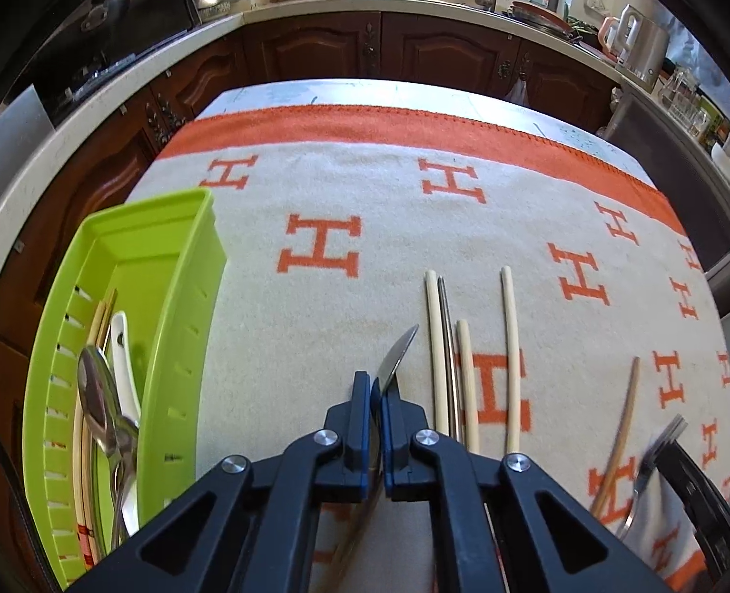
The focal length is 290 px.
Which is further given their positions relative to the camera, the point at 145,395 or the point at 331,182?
the point at 331,182

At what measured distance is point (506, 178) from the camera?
0.670 feet

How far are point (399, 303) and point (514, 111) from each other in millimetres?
332

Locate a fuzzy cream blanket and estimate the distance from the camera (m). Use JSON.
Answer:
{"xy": [370, 280], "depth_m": 0.156}

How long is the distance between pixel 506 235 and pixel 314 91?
28.1cm

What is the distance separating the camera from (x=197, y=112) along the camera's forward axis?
42.8 cm

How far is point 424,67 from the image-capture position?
23.16 inches

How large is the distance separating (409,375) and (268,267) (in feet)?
0.316

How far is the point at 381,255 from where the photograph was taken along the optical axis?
0.537 ft

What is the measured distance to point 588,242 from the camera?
177 mm

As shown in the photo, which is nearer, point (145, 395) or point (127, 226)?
point (145, 395)

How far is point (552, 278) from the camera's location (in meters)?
0.160

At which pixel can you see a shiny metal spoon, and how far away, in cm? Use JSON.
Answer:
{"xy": [397, 354], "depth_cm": 13.0}

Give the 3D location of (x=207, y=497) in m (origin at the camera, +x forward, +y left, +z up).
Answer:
(0.052, 0.040, -0.050)

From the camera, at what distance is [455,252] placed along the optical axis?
0.166 meters

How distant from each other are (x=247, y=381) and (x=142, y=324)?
8.4cm

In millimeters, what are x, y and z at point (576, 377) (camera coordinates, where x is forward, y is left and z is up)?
(129, -119, -45)

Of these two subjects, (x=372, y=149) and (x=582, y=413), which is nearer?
(x=582, y=413)

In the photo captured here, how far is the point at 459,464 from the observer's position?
65mm
